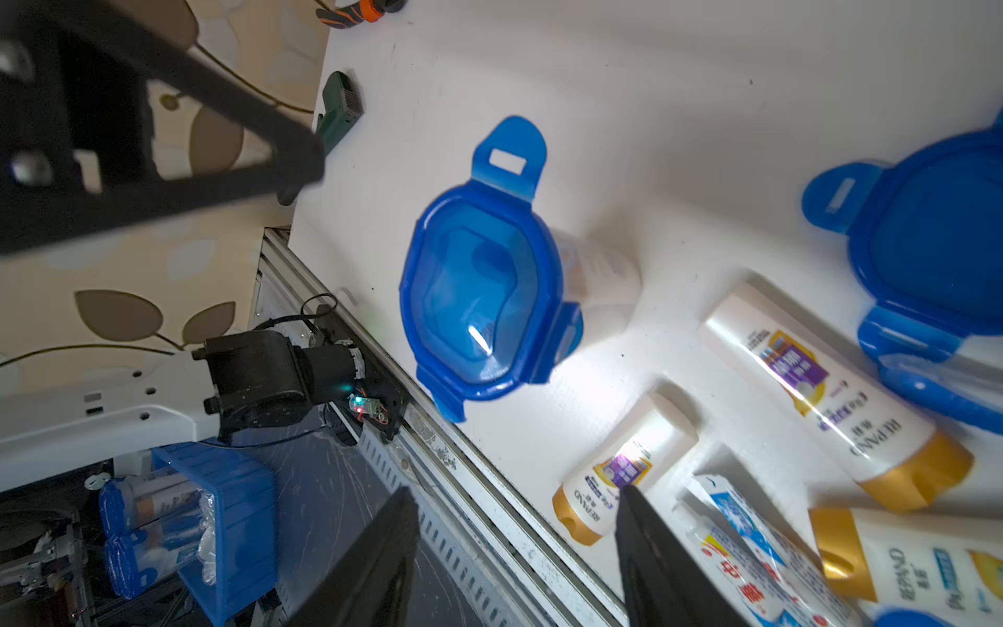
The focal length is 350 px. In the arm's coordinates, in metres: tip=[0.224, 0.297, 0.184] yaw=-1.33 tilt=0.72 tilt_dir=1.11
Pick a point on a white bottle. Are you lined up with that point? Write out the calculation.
White bottle: pixel (914, 562)
Where the gripper would land if lowered straight down: (654, 381)
Error right in the picture ≈ 0.117 m
Error up in the picture ≈ -0.059 m
Picture right, in the arm's axes = (cos(yaw), sin(yaw)) = (cos(-1.33), sin(-1.33)) = (0.238, -0.971)
Picture up, in the arm's axes = (-sin(yaw), cos(yaw)) = (0.971, 0.238)
Move = error right × picture right + error up × picture up = 0.117 × (0.238, -0.971) + (-0.059) × (0.971, 0.238) = (-0.029, -0.128) m
New position = tip + move = (0.224, 0.297) + (-0.029, -0.128) = (0.195, 0.169) m
Distance to move = √((-0.029)² + (-0.128)²) = 0.131 m
Lined up (within 0.02 m)? 0.131 ≥ 0.02, so no
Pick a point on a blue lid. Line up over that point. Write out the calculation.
Blue lid: pixel (492, 327)
Where the gripper would land if lowered straight down: (654, 381)
Error right in the picture ≈ -0.031 m
Error up in the picture ≈ 0.042 m
Picture right, in the arm's axes = (cos(yaw), sin(yaw)) = (cos(-1.33), sin(-1.33)) = (0.238, -0.971)
Picture up, in the arm's axes = (-sin(yaw), cos(yaw)) = (0.971, 0.238)
Move = error right × picture right + error up × picture up = -0.031 × (0.238, -0.971) + 0.042 × (0.971, 0.238) = (0.033, 0.040) m
New position = tip + move = (0.224, 0.297) + (0.033, 0.040) = (0.257, 0.337) m
Distance to move = √(0.033² + 0.040²) = 0.052 m
Lined up to begin with (within 0.02 m)? 0.052 ≥ 0.02, so no
